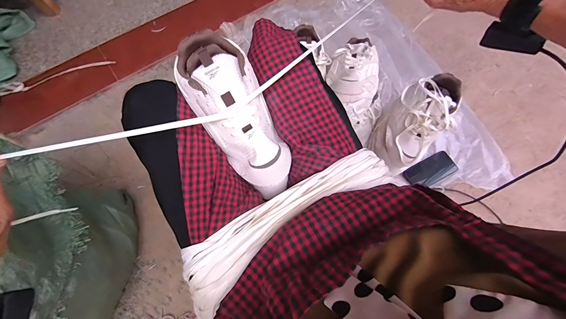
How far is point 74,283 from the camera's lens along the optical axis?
0.503 meters

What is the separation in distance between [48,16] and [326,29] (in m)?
1.062

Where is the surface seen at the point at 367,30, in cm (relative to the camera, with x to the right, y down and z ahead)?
(29.5, -44.9, 92.9)

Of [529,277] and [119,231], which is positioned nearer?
[529,277]

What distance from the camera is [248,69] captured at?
38.6 centimetres

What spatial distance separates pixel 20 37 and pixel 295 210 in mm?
1248

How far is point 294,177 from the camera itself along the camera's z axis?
44.0 centimetres

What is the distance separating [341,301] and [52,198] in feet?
1.997

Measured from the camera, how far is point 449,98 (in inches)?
25.72

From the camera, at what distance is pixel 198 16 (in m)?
0.981

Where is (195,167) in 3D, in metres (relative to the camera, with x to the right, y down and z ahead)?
(-0.126, 0.011, 0.383)

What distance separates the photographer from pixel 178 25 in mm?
965

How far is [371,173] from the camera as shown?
15.41 inches

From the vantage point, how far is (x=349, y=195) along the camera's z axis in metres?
0.340

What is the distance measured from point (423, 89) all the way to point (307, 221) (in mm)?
528

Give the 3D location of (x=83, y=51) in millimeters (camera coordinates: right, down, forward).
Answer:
(-710, -384, 951)

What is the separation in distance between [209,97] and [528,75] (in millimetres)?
1100

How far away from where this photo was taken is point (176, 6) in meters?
1.031

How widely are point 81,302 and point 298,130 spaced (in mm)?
528

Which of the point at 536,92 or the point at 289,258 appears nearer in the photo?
the point at 289,258

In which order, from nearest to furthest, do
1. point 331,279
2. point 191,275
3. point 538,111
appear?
1. point 331,279
2. point 191,275
3. point 538,111

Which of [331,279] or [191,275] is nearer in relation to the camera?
[331,279]

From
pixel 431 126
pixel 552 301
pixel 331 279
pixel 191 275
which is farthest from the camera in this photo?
pixel 431 126
